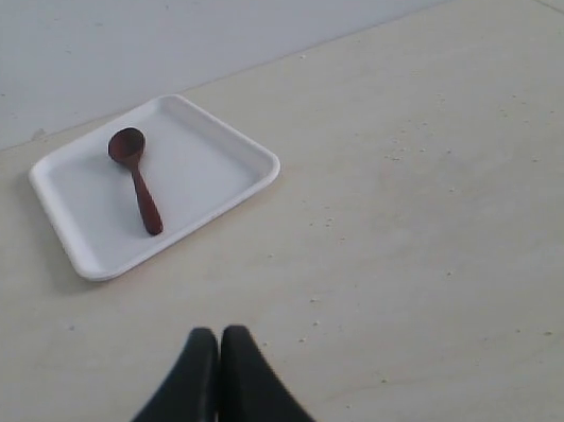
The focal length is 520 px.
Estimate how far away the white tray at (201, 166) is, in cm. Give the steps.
Real span ≈ 20.0 cm
Edges: (55, 230), (236, 130)
Span in pixels = √((236 - 55)² + (230 - 130)²) = 207 px
Depth = focal length · real span / span in pixels = 520 · 20.0 / 207 = 50.2 cm
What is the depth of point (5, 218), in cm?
54.5
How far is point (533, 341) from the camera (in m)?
0.280
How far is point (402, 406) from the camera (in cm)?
27.4
